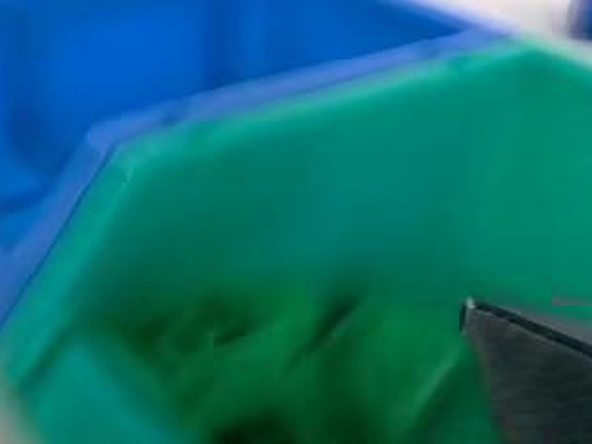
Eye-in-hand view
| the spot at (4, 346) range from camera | 16.4 centimetres |
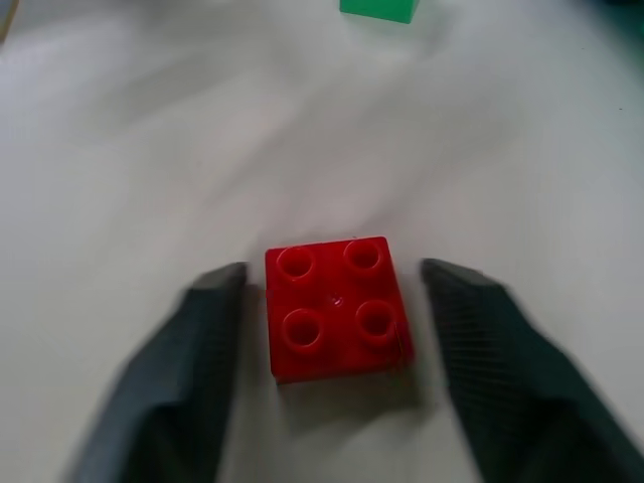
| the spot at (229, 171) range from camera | 13.7 centimetres |
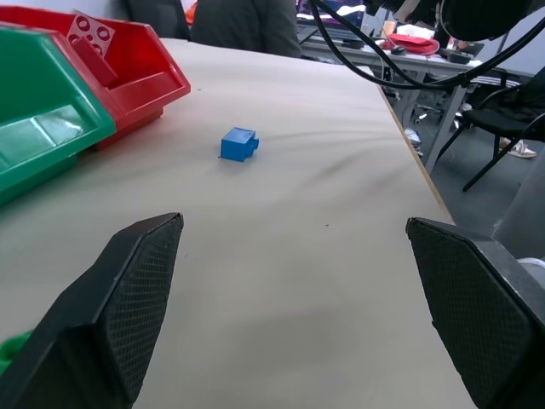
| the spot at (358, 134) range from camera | 35.4 centimetres |
